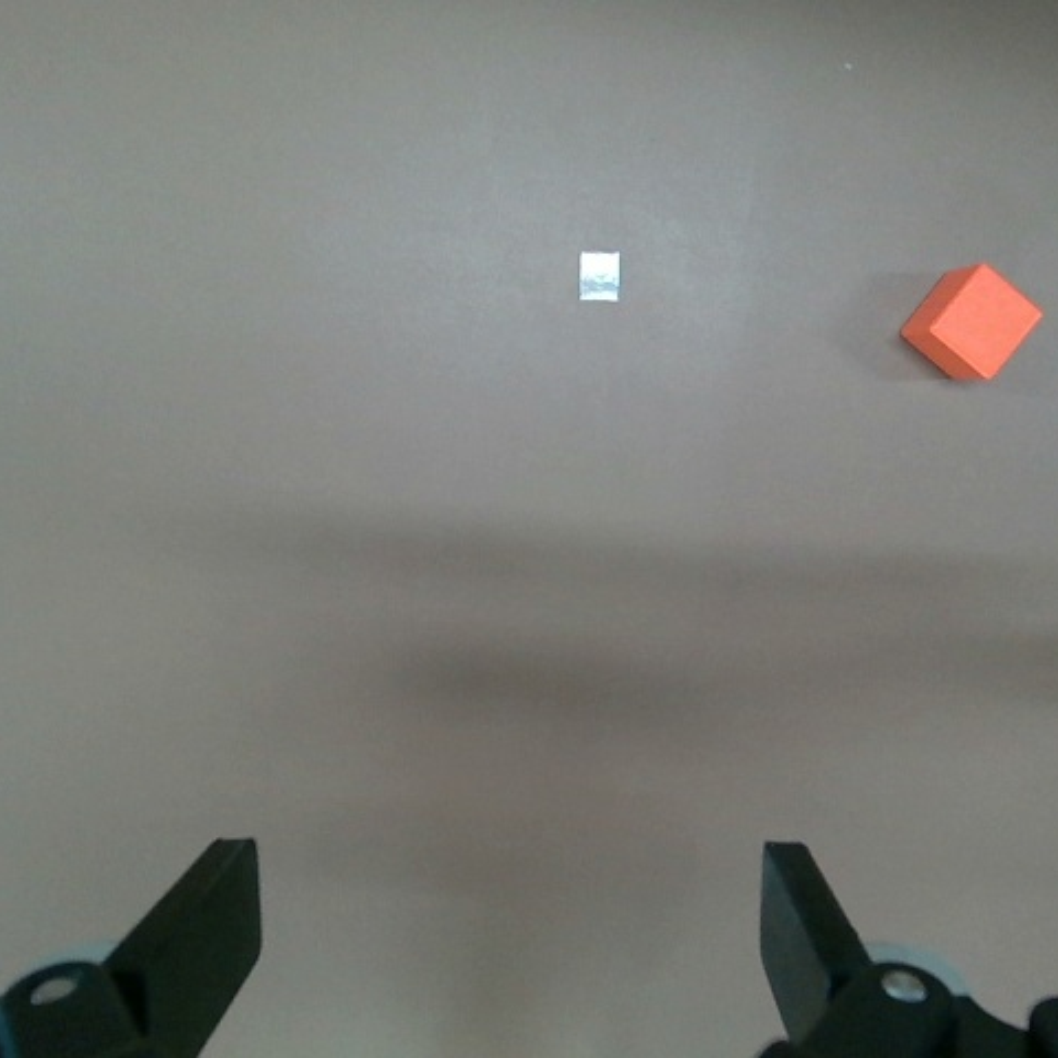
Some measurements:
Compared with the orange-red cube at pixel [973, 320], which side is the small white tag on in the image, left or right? left
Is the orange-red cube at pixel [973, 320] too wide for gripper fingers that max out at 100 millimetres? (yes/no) no
